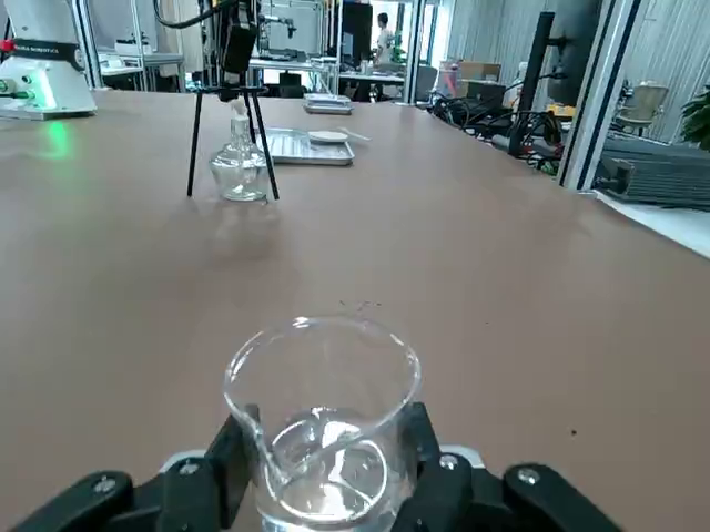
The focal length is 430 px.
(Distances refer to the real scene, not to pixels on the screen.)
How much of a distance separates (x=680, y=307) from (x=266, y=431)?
0.37 meters

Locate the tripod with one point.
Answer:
[264,133]

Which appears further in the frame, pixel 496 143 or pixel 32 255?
pixel 496 143

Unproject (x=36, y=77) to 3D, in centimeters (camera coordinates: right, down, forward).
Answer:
(-67.1, -40.0, 89.3)

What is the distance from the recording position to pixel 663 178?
2.206ft

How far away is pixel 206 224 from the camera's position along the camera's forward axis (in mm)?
455

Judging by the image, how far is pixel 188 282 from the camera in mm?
342

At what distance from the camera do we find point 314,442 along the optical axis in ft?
0.55

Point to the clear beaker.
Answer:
[322,415]

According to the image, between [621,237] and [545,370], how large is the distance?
1.059ft

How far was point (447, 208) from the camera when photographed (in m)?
0.56

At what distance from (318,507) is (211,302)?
20.8 cm

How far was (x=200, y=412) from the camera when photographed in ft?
0.73

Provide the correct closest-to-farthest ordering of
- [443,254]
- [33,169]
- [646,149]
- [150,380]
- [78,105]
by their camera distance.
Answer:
[150,380] < [443,254] < [33,169] < [646,149] < [78,105]

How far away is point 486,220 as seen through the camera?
53.1cm

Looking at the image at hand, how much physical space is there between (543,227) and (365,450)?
0.45 m

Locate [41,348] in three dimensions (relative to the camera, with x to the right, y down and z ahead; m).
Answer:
(-0.191, 0.049, 0.259)

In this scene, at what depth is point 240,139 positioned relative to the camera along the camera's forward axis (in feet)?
1.68

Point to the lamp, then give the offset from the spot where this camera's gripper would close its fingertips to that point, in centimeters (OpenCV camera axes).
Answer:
(239,167), offset (-12.9, -17.2, 34.7)

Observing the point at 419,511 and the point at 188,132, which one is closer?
the point at 419,511
